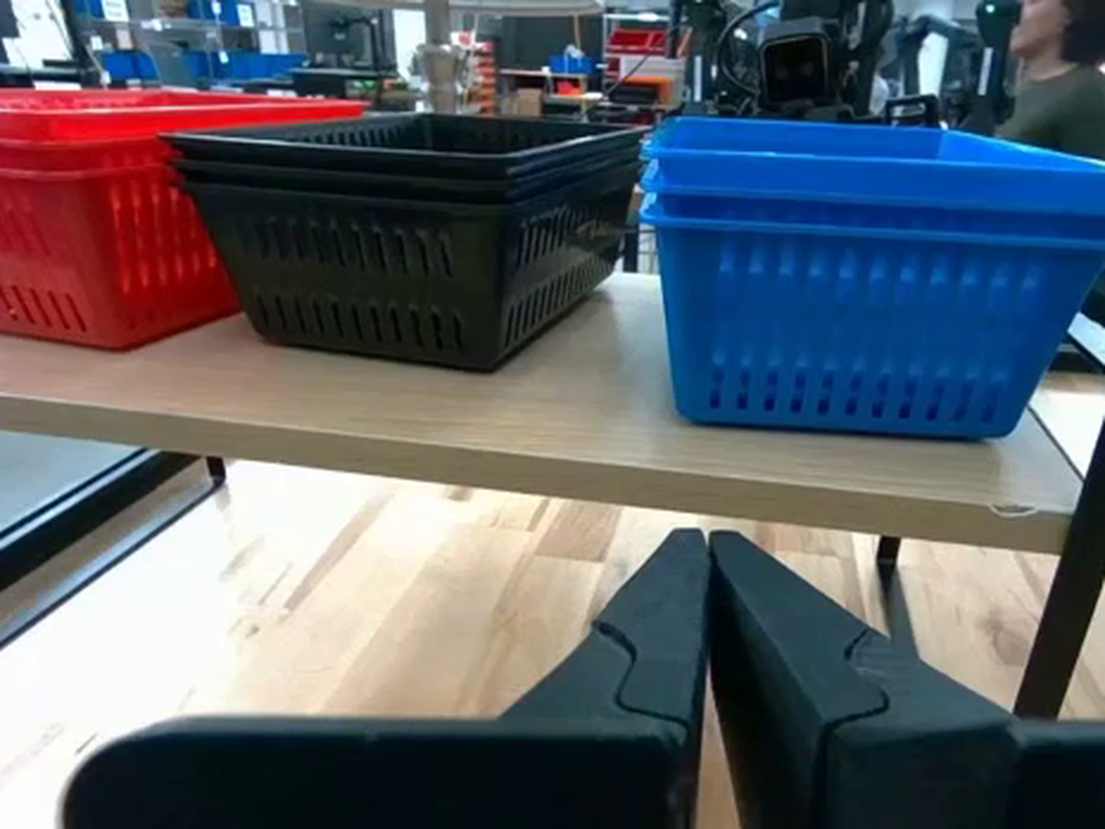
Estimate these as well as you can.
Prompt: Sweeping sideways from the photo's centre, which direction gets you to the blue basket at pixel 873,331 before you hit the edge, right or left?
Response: right

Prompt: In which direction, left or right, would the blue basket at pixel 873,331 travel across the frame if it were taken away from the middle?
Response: right

